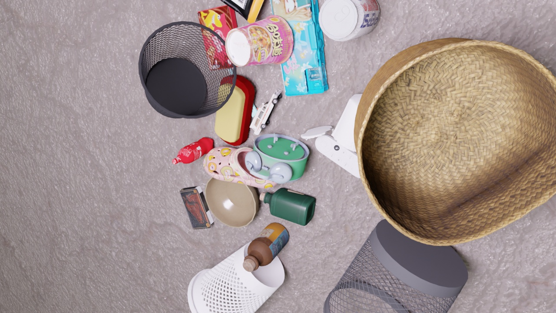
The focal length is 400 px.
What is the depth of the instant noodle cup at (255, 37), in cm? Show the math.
Edges: (225, 40), (293, 40)
Physical size ≈ 13.5 cm
Apparent size = 293 − 225 = 68 px
Depth = focal length × physical size ÷ apparent size = 400 × 13.5 ÷ 68 = 79.4 cm
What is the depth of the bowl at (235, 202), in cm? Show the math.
Edges: (206, 200), (259, 200)
Physical size ≈ 13.7 cm
Apparent size = 259 − 206 = 53 px
Depth = focal length × physical size ÷ apparent size = 400 × 13.7 ÷ 53 = 103.4 cm
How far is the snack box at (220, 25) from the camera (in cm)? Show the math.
Edges: (198, 11), (228, 32)
Physical size ≈ 8.3 cm
Apparent size = √((228 − 198)² + (32 − 11)²) = 37 px
Depth = focal length × physical size ÷ apparent size = 400 × 8.3 ÷ 37 = 89.7 cm
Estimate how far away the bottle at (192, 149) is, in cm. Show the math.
Edges: (171, 162), (213, 141)
Physical size ≈ 11.5 cm
Apparent size = √((213 − 171)² + (162 − 141)²) = 47 px
Depth = focal length × physical size ÷ apparent size = 400 × 11.5 ÷ 47 = 97.9 cm
